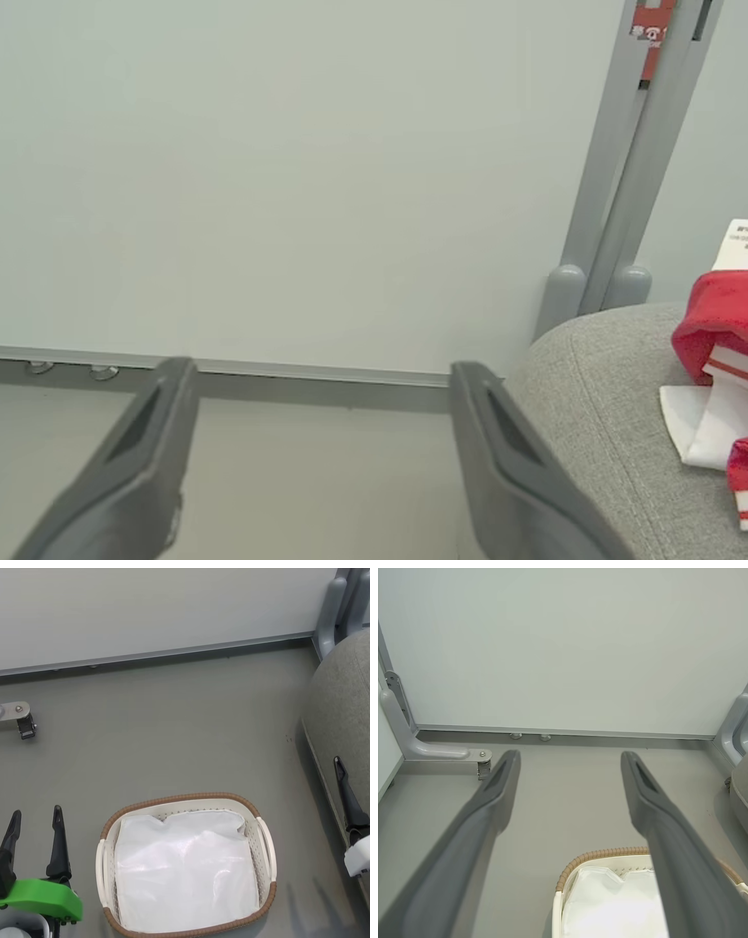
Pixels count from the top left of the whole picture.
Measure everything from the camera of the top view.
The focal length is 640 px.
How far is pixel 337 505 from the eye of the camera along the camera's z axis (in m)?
0.715

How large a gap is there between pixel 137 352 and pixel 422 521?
1.380 ft

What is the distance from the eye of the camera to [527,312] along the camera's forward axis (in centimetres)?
77.1

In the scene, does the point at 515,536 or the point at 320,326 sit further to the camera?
the point at 320,326

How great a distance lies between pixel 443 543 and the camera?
0.675m

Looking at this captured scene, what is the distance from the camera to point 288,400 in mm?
877

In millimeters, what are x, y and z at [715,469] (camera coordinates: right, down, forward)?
(159, 88, 303)

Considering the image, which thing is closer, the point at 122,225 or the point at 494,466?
the point at 494,466

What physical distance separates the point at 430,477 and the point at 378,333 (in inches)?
7.38

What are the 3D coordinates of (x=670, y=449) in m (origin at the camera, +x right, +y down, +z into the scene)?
(0.148, 0.084, 0.324)

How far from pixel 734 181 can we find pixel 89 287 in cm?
72.3

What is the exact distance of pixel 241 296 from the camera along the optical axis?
76.4 centimetres

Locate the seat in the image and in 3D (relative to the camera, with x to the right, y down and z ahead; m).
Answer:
(637,446), at (0.135, 0.085, 0.333)

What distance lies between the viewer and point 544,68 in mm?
652

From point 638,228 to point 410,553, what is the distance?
1.395 ft

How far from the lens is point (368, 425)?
0.843m

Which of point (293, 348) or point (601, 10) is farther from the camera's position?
point (293, 348)

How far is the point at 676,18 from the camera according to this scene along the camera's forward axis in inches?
25.23
